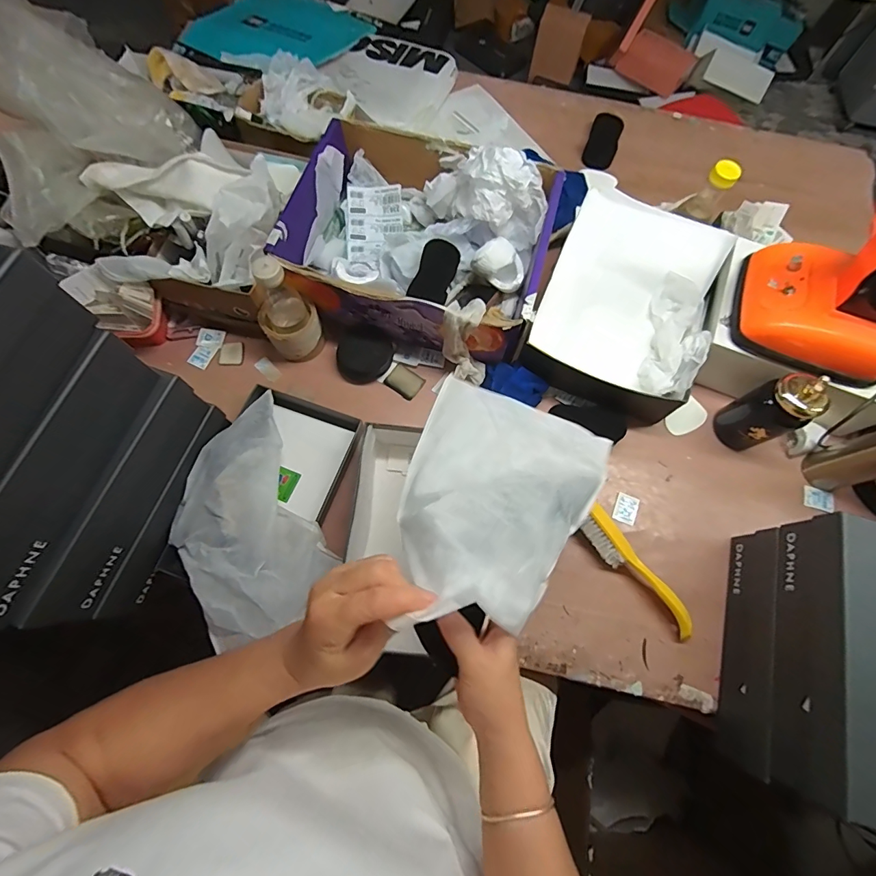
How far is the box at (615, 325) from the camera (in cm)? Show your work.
Opposite edges: (668, 212), (592, 401)
Physical size parallel to the image plane ≈ 33.4 cm
Size in the image = √((668 − 592)² + (401 − 212)²) = 204 px
Focal length ≈ 430 px
Depth = focal length × physical size / size in the image = 430 × 33.4 / 204 = 70.4 cm
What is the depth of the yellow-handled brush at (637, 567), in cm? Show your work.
Opposite edges: (588, 516), (691, 637)
Physical size parallel to the image plane ≈ 22.8 cm
Size in the image = √((691 − 588)² + (637 − 516)²) = 159 px
Depth = focal length × physical size / size in the image = 430 × 22.8 / 159 = 61.7 cm
